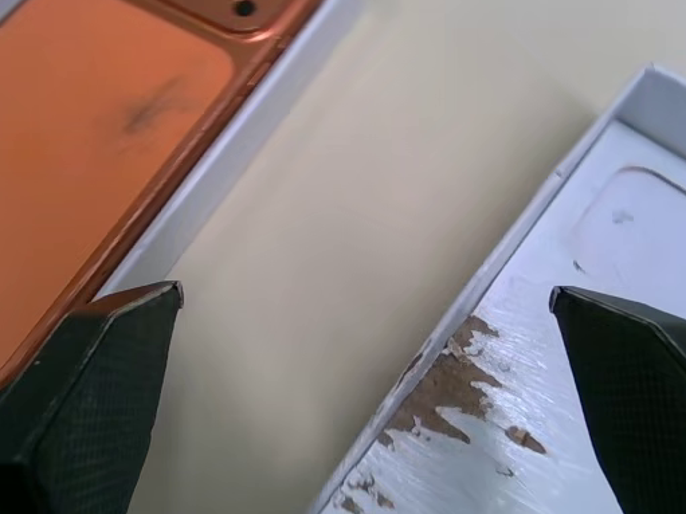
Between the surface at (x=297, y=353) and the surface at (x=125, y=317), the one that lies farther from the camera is the surface at (x=297, y=353).
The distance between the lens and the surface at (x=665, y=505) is 0.069 meters.
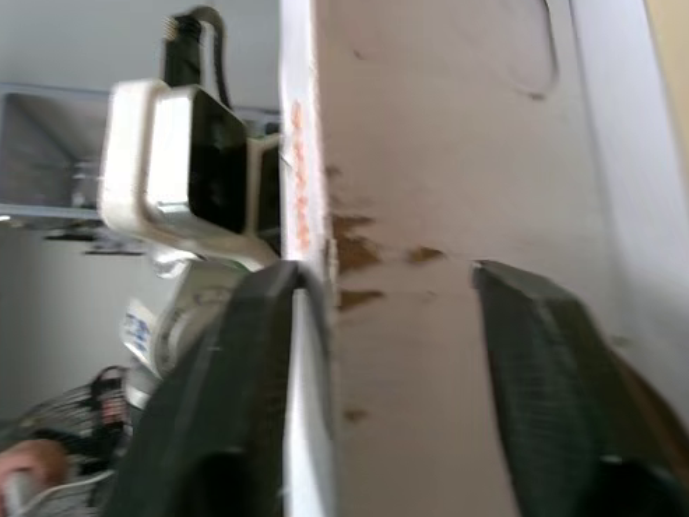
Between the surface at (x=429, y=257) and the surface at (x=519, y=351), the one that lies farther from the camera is the surface at (x=429, y=257).
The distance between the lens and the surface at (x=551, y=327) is 0.072 meters.
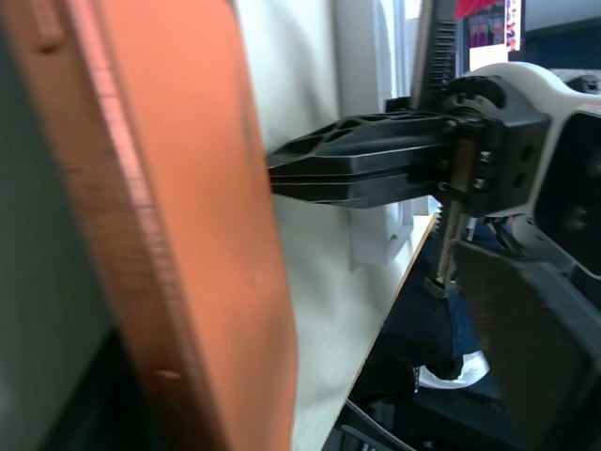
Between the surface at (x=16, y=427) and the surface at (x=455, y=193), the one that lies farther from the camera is the surface at (x=455, y=193).
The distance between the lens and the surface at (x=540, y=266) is 0.072 meters.
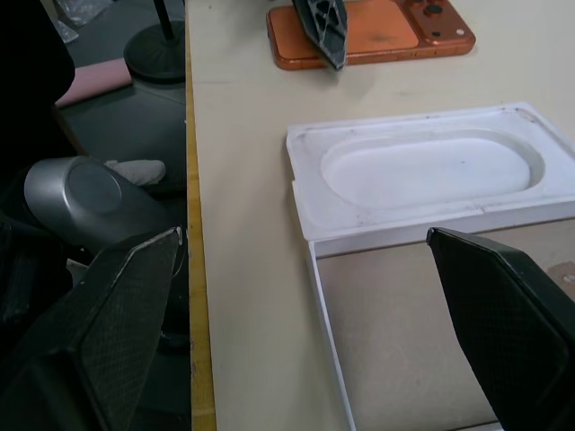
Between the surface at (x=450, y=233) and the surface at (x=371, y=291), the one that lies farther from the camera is the surface at (x=371, y=291).
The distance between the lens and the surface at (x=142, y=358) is 0.070 meters.
